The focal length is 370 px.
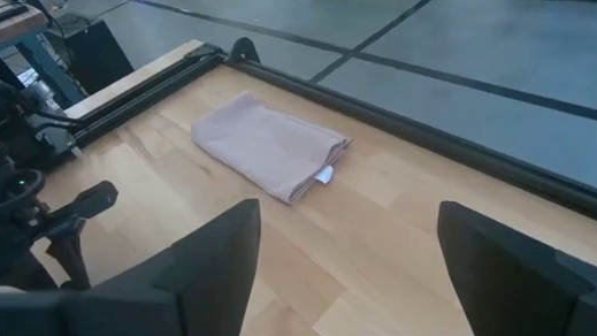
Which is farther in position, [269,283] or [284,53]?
[284,53]

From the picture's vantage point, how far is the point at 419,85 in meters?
1.962

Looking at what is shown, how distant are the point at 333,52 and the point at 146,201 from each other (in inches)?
85.22

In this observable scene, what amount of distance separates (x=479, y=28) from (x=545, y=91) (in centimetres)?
74.5

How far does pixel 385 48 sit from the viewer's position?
232.0 centimetres

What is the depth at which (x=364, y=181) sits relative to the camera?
16.99 inches

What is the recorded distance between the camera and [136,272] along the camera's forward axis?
0.066m

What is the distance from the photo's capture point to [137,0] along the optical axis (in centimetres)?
425.2

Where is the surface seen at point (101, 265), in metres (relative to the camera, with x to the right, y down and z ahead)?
(-0.228, 0.113, 0.448)

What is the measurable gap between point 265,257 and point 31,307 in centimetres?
36.6

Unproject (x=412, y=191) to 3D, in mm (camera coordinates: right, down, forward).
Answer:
(125, 25, 402)

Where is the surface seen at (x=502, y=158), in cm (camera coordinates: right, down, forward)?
(21.6, -1.0, 38.2)

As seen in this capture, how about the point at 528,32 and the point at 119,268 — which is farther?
the point at 528,32

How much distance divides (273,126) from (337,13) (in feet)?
8.748

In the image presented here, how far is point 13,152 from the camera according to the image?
1.940 feet

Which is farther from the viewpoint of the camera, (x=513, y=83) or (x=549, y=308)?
(x=513, y=83)

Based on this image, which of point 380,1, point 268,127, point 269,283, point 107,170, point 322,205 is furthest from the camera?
point 380,1

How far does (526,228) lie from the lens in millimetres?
335

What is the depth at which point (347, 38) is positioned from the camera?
255.1 centimetres

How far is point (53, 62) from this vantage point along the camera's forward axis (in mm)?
1801

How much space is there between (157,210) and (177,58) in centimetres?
43.1

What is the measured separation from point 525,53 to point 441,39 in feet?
1.647

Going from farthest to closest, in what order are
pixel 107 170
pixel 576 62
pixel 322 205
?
pixel 576 62 → pixel 107 170 → pixel 322 205
